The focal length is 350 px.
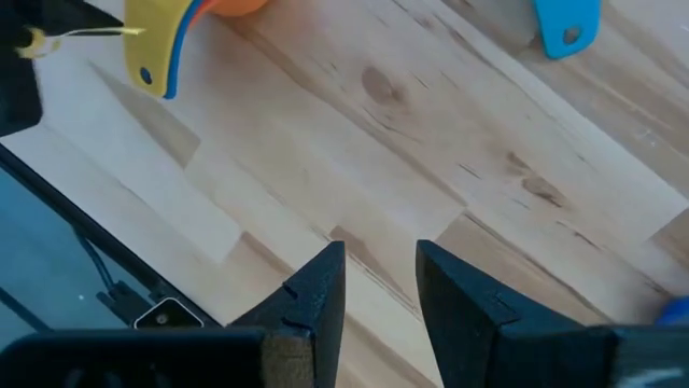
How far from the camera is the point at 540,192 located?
0.236m

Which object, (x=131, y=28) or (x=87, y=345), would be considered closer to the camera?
(x=87, y=345)

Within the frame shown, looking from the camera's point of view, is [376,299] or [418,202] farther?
[376,299]

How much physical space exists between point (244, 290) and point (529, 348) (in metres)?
0.286

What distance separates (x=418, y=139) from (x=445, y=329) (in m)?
0.179

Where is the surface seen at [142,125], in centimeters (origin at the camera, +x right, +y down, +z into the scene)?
(-17.3, -5.8, 28.7)

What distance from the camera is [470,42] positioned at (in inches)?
8.78

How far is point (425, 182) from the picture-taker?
25.0cm

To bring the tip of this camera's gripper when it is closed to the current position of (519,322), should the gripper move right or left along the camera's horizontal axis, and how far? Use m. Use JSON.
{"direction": "right", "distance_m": 0.018}

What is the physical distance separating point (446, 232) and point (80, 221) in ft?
1.092

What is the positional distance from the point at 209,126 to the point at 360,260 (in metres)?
0.159

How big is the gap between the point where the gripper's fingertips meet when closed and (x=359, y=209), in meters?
0.156

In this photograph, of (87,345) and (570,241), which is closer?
(87,345)

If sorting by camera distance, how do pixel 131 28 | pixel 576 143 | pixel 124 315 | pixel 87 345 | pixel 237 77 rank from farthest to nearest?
pixel 124 315
pixel 237 77
pixel 576 143
pixel 131 28
pixel 87 345

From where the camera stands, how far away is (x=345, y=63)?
0.242 metres

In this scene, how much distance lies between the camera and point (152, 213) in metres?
0.305

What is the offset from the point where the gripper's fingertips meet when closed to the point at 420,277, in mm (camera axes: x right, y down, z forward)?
(9, 5, -10)

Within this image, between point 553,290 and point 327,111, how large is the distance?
0.682ft

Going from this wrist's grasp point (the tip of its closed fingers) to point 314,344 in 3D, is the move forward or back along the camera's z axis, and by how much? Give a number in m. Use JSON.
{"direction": "back", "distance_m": 0.051}

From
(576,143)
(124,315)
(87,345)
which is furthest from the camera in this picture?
(124,315)

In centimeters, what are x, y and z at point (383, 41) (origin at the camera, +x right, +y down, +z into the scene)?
(2.2, -10.4, 23.4)

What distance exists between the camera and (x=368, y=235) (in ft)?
0.880

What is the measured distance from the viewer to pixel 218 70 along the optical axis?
26.2cm

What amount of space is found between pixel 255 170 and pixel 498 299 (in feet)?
0.773

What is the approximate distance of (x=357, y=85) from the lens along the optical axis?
9.60 inches

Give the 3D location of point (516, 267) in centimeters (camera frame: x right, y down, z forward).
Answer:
(11.9, 5.2, 25.1)

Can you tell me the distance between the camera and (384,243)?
0.267 metres
